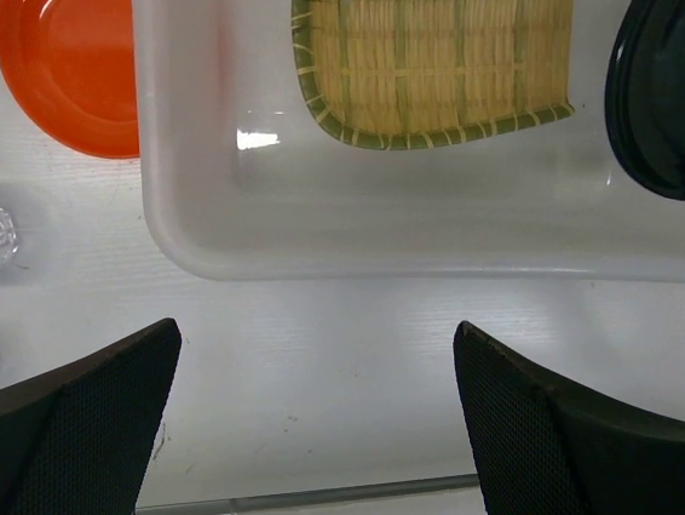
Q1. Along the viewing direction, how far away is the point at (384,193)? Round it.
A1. 16 inches

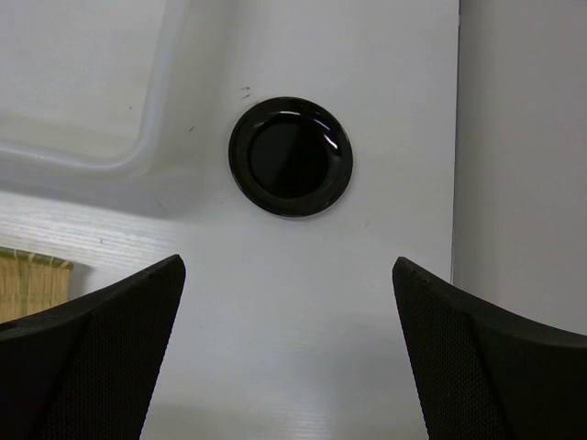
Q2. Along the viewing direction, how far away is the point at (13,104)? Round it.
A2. 15 inches

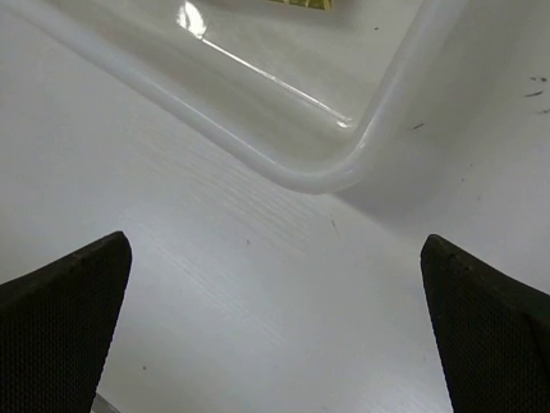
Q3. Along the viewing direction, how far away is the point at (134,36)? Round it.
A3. 17 inches

